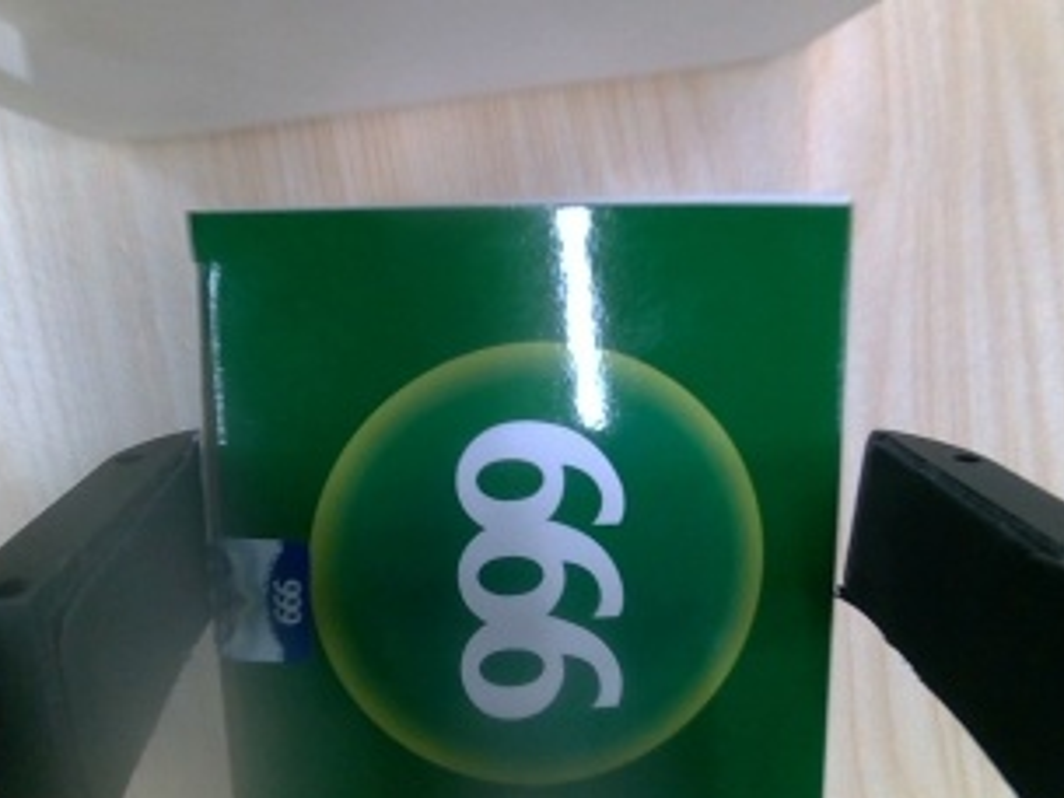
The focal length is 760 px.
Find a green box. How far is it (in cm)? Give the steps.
Location: (523, 386)
Edge pixels: (215, 521), (834, 521)
Apparent size = 834 − 215 = 619 px
Real size ≈ 6.8 cm
Distance from the camera = focal length × real size / apparent size = 760 × 6.8 / 619 = 8.3 cm
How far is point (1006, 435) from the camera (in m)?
0.17
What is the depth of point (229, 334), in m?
0.08
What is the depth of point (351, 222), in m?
0.08
